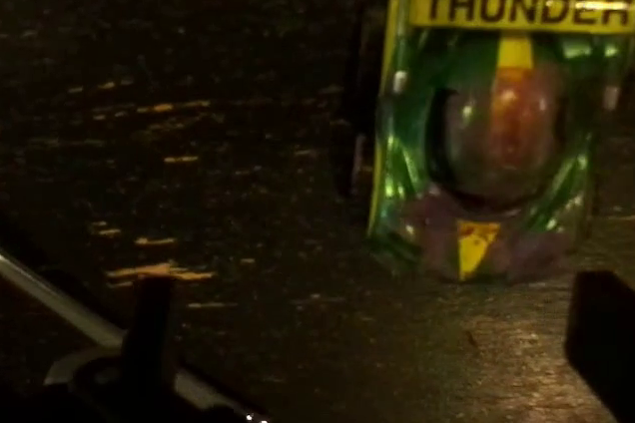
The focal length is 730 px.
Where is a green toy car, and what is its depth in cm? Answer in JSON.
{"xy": [510, 46], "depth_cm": 15.7}
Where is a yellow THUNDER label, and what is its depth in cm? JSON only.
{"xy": [595, 8], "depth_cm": 15.1}
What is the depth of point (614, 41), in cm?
15.6
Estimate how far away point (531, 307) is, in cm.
21.0
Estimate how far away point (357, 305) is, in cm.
21.8
